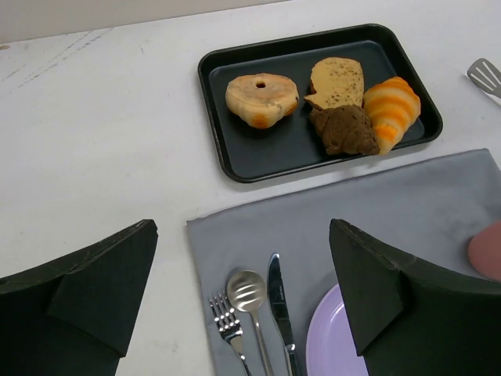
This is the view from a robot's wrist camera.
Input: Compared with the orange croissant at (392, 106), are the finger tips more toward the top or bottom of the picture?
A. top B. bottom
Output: B
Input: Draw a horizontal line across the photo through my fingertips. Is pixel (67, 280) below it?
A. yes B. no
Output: A
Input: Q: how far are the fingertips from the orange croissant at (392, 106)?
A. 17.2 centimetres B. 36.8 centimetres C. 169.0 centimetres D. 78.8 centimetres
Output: B
